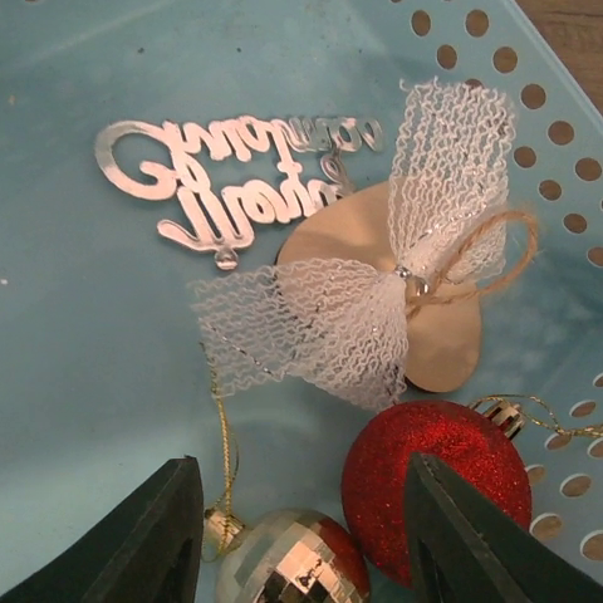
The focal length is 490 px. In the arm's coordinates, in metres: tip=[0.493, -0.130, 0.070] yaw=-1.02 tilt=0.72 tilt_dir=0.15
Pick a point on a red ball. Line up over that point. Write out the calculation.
Red ball: pixel (445, 430)
Where the gripper would land: (247, 462)
Gap right in the picture: about 0.041 m
Gap up in the picture: about 0.010 m
Picture right, in the arm's axes = (cos(yaw), sin(yaw)) = (cos(-1.02), sin(-1.02)) = (0.523, -0.852)
Picture up, in the arm's axes = (-sin(yaw), cos(yaw)) = (0.852, 0.523)
Move = gap right * picture right + gap up * picture up = 0.041 * (0.523, -0.852) + 0.010 * (0.852, 0.523) = (0.030, -0.030) m
Goal = tip + move = (0.493, -0.130) + (0.030, -0.030) = (0.523, -0.160) m
Length of the move = sqrt(0.030^2 + (-0.030)^2) = 0.042 m
Lined up to begin with (within 0.02 m)? 0.042 >= 0.02, so no
